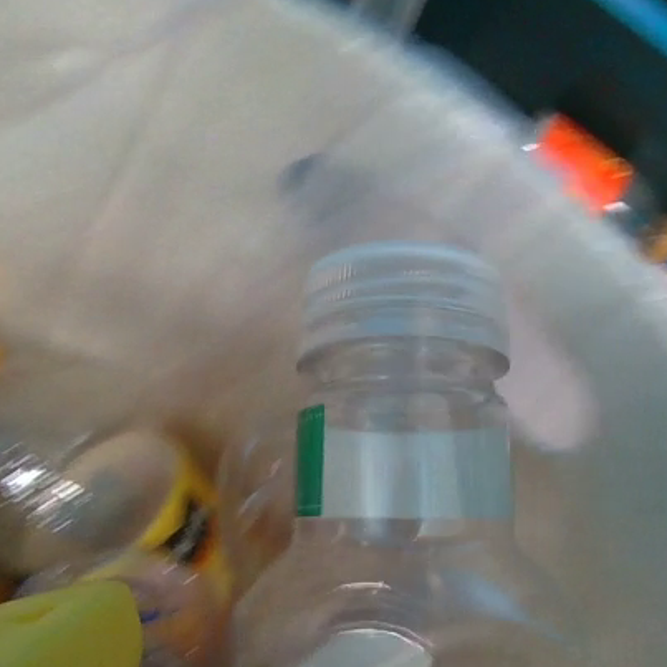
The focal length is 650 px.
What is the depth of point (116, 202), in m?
0.15
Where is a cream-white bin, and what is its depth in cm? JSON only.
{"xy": [134, 159], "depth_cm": 14.4}
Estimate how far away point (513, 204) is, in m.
0.12
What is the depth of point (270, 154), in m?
0.14
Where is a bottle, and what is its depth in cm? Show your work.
Pixel: (50, 480)
Endpoints: (15, 573), (98, 370)
Apparent size = sqrt((98 - 15)**2 + (573 - 370)**2) = 219 px
Physical size ~ 7.2 cm
Depth = focal length * physical size / apparent size = 650 * 7.2 / 219 = 21.4 cm
